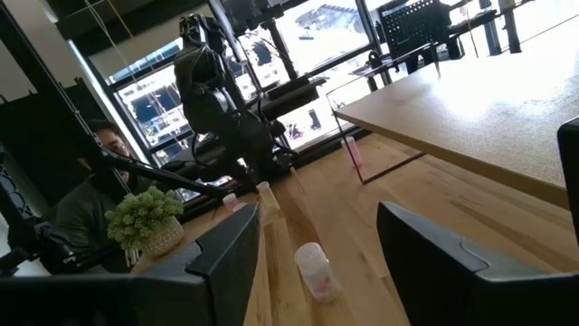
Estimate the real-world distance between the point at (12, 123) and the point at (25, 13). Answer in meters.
1.10 metres

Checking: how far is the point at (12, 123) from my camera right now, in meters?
2.13 metres

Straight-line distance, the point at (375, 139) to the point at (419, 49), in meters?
1.99 metres

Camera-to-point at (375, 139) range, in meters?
0.72 metres

